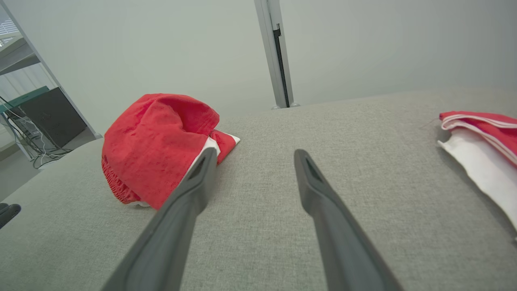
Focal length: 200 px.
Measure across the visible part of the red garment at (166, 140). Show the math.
Actual size: about 16.2 cm
Opposite edges: (109, 184), (210, 107)
Size in pixels = sqrt((210 - 109)^2 + (184 - 107)^2) = 127 px
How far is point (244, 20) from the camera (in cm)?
59.4
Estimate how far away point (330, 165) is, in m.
0.236
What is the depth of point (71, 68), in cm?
79.6
